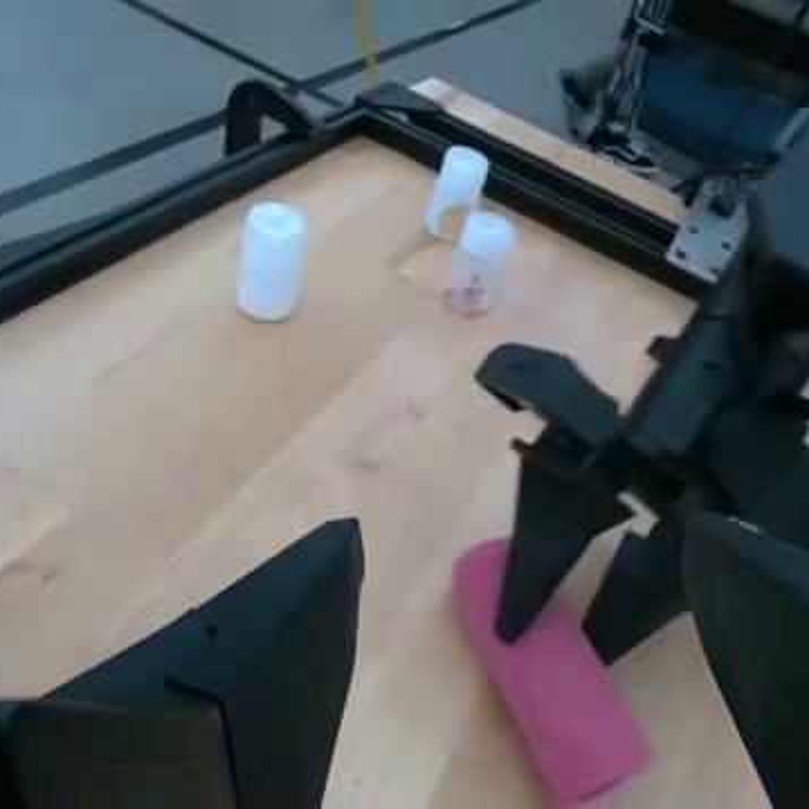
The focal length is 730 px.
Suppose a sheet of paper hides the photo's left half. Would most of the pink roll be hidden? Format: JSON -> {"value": "no"}
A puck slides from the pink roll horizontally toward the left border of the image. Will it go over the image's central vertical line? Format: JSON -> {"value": "yes"}
